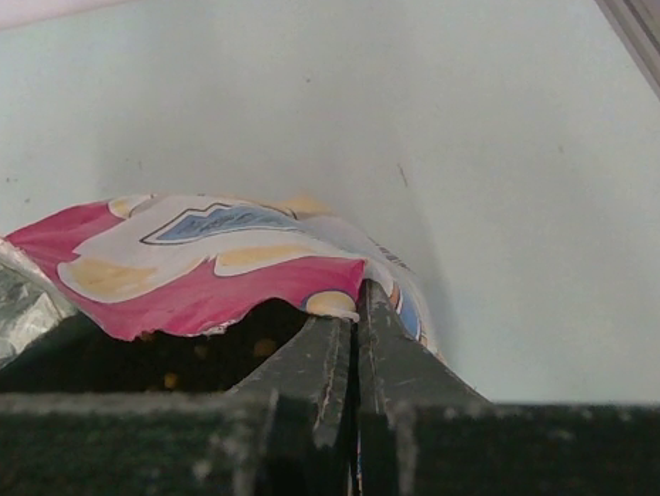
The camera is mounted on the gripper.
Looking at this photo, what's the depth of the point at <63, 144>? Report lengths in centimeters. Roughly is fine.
about 59 centimeters
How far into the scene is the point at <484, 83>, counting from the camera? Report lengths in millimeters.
about 571 millimeters
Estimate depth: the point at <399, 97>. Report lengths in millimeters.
about 574 millimeters
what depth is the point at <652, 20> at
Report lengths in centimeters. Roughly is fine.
about 62 centimeters
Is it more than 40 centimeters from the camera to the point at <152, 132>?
yes
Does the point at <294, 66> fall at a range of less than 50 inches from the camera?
yes
